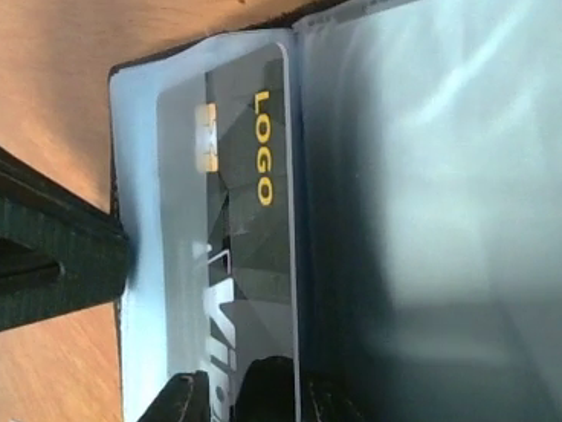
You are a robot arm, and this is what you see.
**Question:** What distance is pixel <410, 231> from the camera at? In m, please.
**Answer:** Approximately 0.080 metres.

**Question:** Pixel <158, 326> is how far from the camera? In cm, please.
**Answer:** Roughly 12.7 centimetres from the viewpoint.

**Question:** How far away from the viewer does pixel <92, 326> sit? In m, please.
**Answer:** The camera is 0.192 metres from pixel <92, 326>.

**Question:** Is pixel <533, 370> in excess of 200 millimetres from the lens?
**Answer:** No

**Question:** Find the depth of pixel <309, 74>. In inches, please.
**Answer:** Maybe 3.6 inches.

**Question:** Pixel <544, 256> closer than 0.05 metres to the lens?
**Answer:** No

